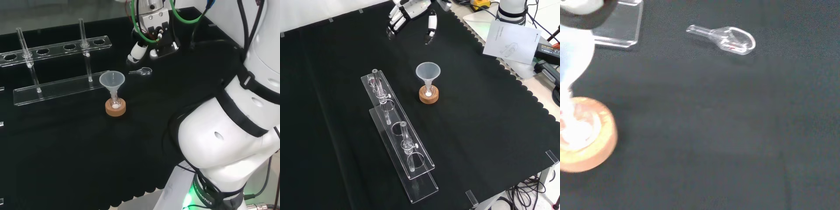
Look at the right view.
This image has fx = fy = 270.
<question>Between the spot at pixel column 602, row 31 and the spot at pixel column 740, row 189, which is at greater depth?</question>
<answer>The spot at pixel column 602, row 31</answer>
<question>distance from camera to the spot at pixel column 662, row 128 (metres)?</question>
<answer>0.337 meters</answer>
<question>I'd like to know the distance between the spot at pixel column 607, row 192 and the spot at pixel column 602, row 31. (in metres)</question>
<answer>0.236 meters</answer>
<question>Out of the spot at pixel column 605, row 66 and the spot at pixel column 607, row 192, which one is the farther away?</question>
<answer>The spot at pixel column 605, row 66</answer>
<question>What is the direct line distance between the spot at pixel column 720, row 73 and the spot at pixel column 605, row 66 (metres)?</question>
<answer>0.164 meters</answer>
